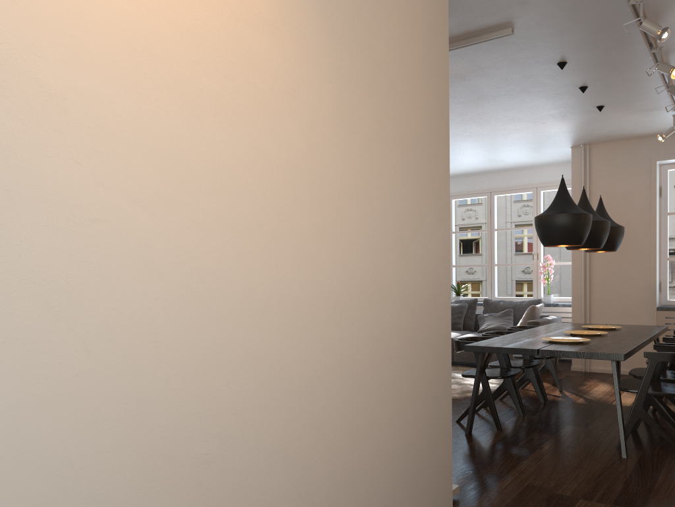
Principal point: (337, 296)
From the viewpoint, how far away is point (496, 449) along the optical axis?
3.99 m

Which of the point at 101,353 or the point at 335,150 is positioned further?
the point at 335,150

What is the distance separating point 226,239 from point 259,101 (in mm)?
429

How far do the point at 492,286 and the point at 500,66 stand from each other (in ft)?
15.8

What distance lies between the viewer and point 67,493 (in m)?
1.21

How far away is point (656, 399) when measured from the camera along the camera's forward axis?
170 inches

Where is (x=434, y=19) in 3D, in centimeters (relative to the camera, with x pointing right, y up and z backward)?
(44, 125, -262)

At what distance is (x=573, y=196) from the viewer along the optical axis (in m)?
7.26

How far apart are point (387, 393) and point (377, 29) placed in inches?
54.9

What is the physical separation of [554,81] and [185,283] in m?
4.36

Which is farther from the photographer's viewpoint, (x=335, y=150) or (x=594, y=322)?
(x=594, y=322)

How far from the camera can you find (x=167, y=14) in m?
1.42

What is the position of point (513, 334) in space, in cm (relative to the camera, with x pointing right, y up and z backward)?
(155, -32, -513)

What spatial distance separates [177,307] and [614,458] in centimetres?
334

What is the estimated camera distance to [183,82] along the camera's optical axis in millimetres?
1457

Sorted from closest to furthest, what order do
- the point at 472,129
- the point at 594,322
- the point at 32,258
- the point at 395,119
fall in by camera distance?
the point at 32,258, the point at 395,119, the point at 472,129, the point at 594,322

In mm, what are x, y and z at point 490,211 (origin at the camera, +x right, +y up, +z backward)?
(2325, 1300, -8842)

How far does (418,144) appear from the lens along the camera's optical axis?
2491 millimetres

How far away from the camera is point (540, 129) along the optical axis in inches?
251

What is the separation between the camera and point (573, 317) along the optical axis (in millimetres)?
7301

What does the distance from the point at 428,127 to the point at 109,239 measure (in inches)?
66.2

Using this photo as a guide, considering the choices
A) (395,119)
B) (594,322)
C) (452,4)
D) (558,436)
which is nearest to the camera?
(395,119)

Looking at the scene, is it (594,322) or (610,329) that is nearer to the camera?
(610,329)
